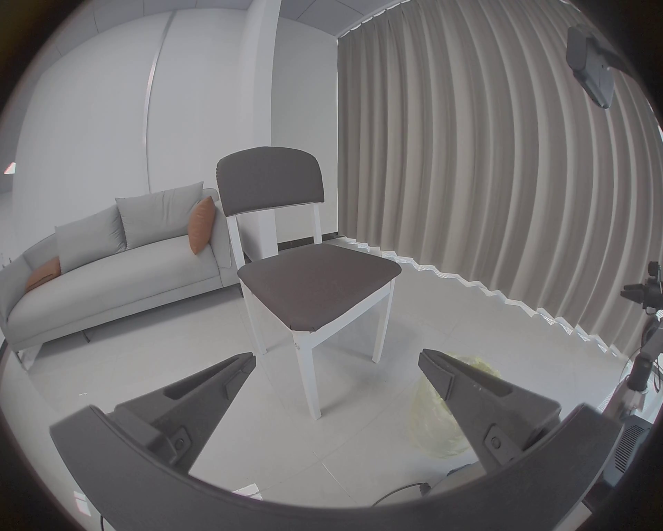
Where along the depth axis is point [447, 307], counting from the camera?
39.9 inches.
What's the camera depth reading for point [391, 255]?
73.6 inches.
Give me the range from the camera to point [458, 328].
32.7 inches.
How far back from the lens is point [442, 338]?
30.9 inches.
